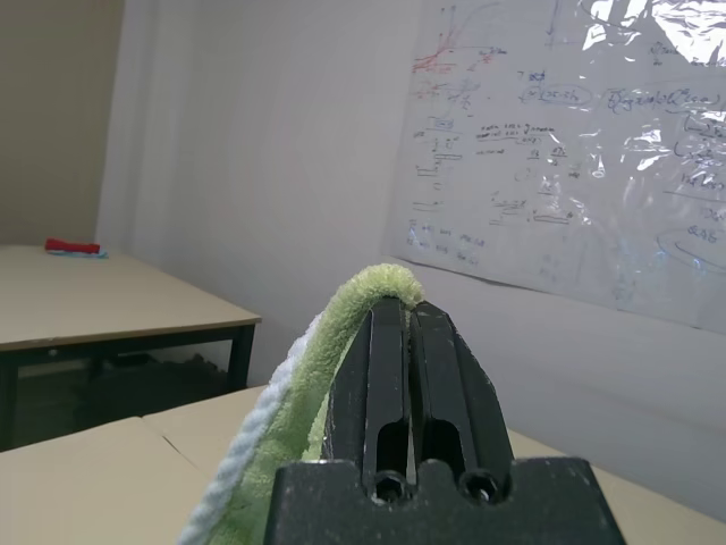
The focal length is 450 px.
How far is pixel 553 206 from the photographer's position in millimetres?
1269

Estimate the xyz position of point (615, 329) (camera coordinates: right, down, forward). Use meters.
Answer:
(0.681, 0.143, 1.176)

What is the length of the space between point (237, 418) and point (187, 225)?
1.583 m

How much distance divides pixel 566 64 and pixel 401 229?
2.261 ft

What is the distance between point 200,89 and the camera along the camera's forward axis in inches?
83.01

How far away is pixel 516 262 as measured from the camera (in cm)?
132.0

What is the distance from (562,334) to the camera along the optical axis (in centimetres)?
125.1

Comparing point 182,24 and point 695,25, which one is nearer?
point 695,25

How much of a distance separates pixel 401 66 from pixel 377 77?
97 mm

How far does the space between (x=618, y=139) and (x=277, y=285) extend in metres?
1.277

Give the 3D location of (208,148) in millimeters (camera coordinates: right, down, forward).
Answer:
(-701, -595, 2068)

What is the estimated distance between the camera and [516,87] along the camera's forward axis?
1331mm

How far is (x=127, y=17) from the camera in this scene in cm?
204.3

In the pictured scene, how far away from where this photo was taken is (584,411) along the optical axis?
3.993 feet

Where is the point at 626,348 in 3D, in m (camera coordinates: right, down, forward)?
(0.703, 0.189, 1.162)

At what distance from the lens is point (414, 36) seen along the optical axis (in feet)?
4.975

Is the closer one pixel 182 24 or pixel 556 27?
pixel 556 27

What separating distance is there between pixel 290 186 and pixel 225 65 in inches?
28.53

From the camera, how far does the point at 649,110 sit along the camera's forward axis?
3.743 ft

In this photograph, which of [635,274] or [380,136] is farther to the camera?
[380,136]

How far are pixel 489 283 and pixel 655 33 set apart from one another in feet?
2.555
